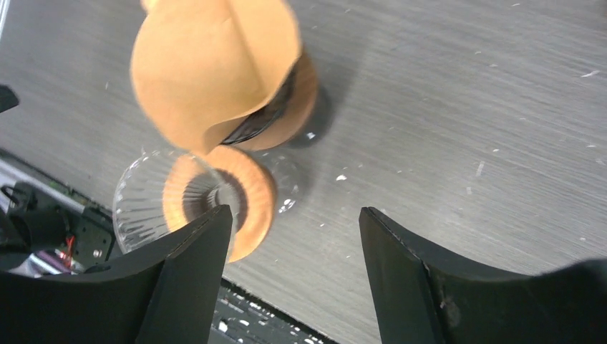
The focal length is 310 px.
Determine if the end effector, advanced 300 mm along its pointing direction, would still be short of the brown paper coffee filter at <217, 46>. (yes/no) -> No.
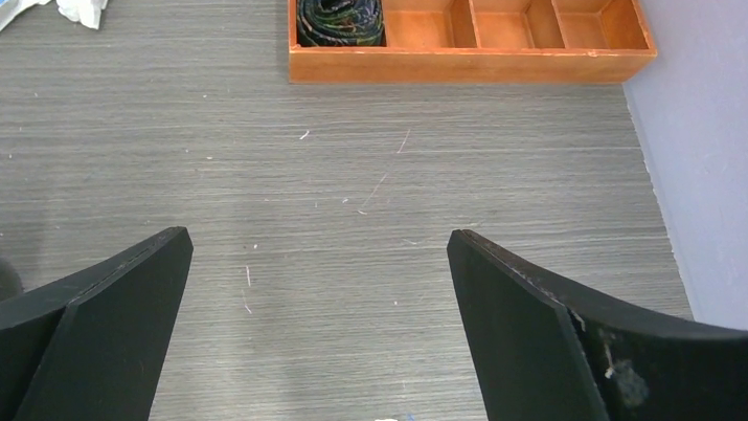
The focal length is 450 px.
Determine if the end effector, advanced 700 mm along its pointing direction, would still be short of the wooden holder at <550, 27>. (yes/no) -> No.
